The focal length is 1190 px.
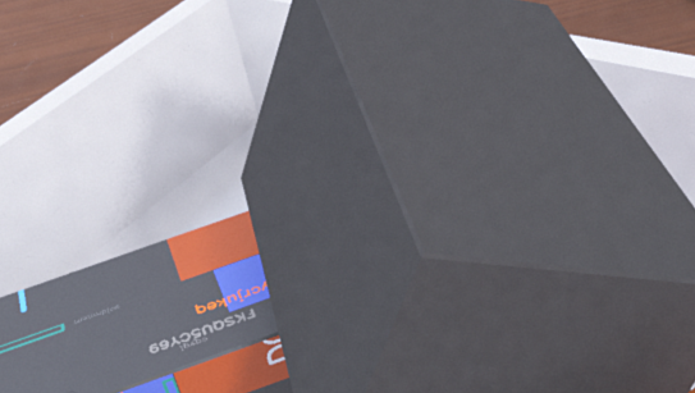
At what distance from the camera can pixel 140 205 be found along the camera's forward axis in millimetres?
540

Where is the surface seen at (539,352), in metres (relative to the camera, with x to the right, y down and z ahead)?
(0.043, 0.035, 0.272)

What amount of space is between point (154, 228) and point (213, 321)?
178 millimetres

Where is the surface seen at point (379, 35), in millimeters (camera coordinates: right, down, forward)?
(9, -44, 326)

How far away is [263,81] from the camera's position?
56.9cm

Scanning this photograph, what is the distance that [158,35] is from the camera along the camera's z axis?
0.525m

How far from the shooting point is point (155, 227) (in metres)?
0.532

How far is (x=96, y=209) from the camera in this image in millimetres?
520

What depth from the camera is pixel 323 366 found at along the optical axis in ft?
0.974

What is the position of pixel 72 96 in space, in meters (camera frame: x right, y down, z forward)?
(-0.116, -0.042, 0.494)

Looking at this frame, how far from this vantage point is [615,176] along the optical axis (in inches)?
11.74

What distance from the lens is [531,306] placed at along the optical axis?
0.263m

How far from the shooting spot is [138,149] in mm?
531

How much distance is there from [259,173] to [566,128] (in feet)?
0.342
